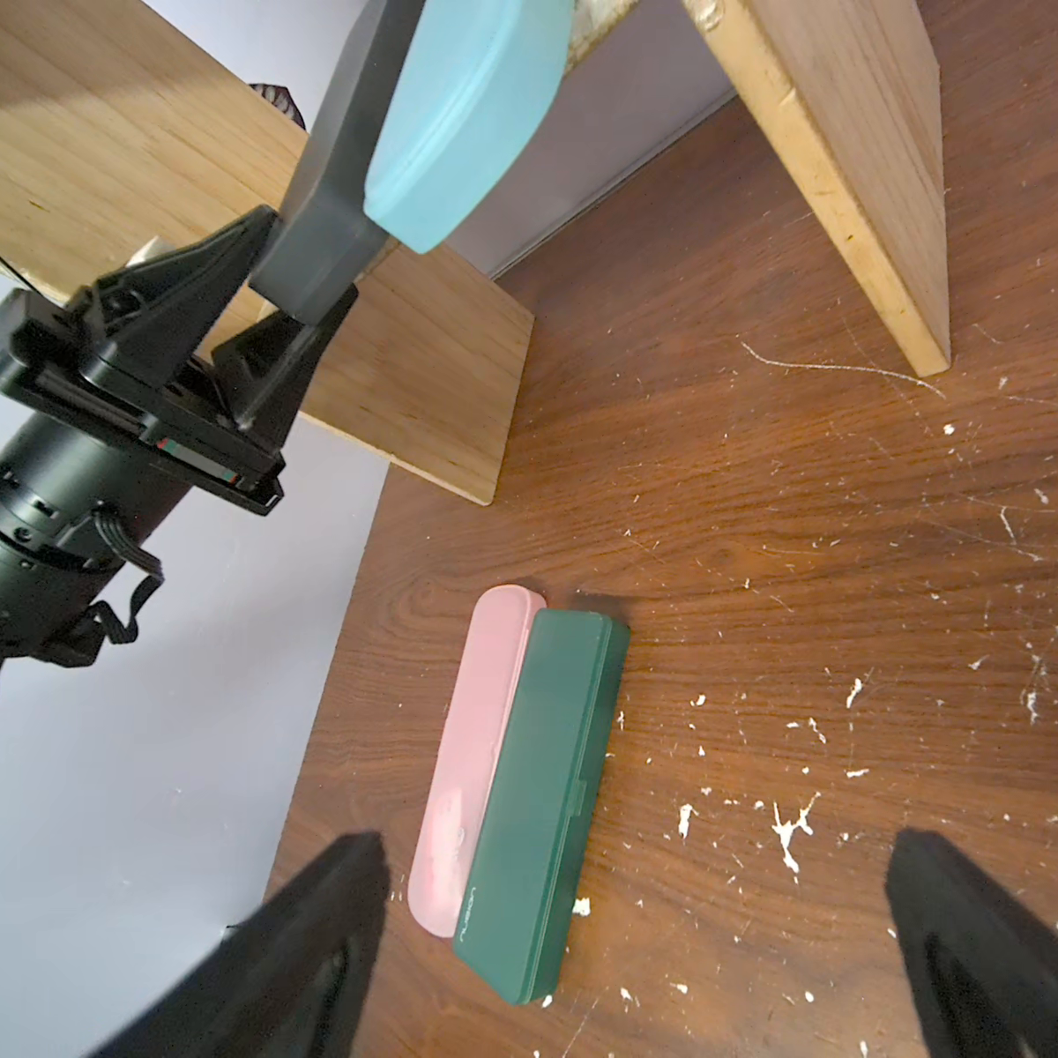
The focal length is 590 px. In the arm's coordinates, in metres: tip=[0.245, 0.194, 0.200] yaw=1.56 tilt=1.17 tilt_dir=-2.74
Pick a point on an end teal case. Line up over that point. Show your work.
End teal case: at (529, 857)
Going straight down, the gripper lands at: (994, 900)
Error right in the picture: about -0.224 m
Error up in the picture: about 0.021 m
Picture right, in the arm's axes = (cos(yaw), sin(yaw)) = (cos(1.56), sin(1.56)) = (0.011, 1.000)
Picture up, in the arm's axes = (-sin(yaw), cos(yaw)) = (-1.000, 0.011)
Move = error right * picture right + error up * picture up = -0.224 * (0.011, 1.000) + 0.021 * (-1.000, 0.011) = (-0.023, -0.224) m
New position = tip + move = (0.245, 0.194) + (-0.023, -0.224) = (0.222, -0.030) m
Distance to move = sqrt((-0.023)^2 + (-0.224)^2) = 0.225 m
Already lined up (within 0.02 m)? 0.225 >= 0.02, so no
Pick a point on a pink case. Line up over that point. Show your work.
Pink case: at (500, 622)
Going straight down, the gripper lands at: (994, 900)
Error right in the picture: about -0.281 m
Error up in the picture: about 0.170 m
Picture right, in the arm's axes = (cos(yaw), sin(yaw)) = (cos(1.56), sin(1.56)) = (0.011, 1.000)
Picture up, in the arm's axes = (-sin(yaw), cos(yaw)) = (-1.000, 0.011)
Move = error right * picture right + error up * picture up = -0.281 * (0.011, 1.000) + 0.170 * (-1.000, 0.011) = (-0.173, -0.279) m
New position = tip + move = (0.245, 0.194) + (-0.173, -0.279) = (0.072, -0.085) m
Distance to move = sqrt((-0.173)^2 + (-0.279)^2) = 0.328 m
Already lined up (within 0.02 m)? 0.328 >= 0.02, so no
